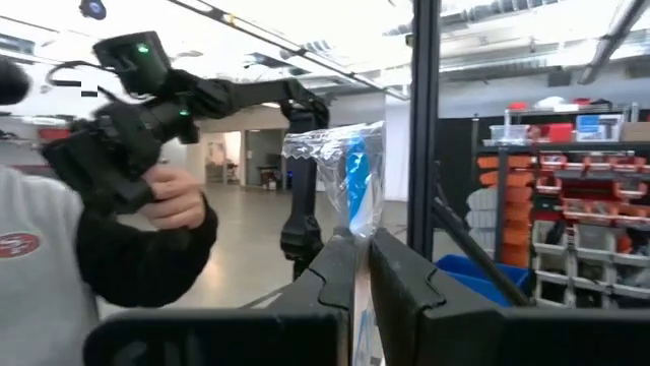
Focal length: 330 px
Of the spot at (94, 227) and the spot at (431, 62), the one in front from the camera's view is the spot at (94, 227).
Straight-line distance, the spot at (216, 143) to the spot at (266, 170): 0.85 meters.
Seen from the camera, the spot at (480, 265) lies at a depth of 0.49 meters.
The spot at (261, 50) is at a depth of 4.04 meters.
Seen from the camera, the spot at (216, 143) lies at a depth of 4.96 meters.
The spot at (431, 62) and the spot at (480, 265) are 0.32 meters apart.
